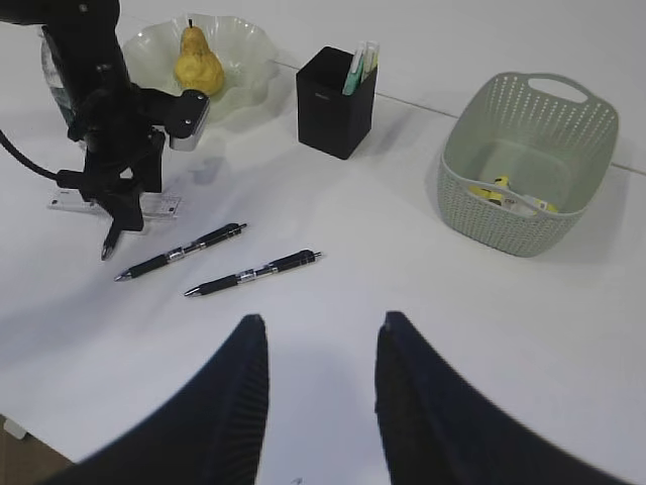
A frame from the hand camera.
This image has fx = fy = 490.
Prompt: Judging by depth only, is the pale green plate at 253,45 nearer to the viewer than the point at 348,134?
Response: No

Prompt: Can you tell how far the pear at 199,63 is from the camera? No need to be exact. Spell it out.
Response: Sixty-seven centimetres

Prompt: i need the depth for the point at 487,309
No need to be exact. Spell it out.
Response: Fifty centimetres

Prompt: Say how far the pale green plate at 253,45 is from the pear at 199,63. No need to be exact. Spell it out.
Response: Eleven centimetres

Prompt: What's the depth of the point at 469,174 in this frame? No need to be exact. Spell it out.
Response: Sixty-one centimetres

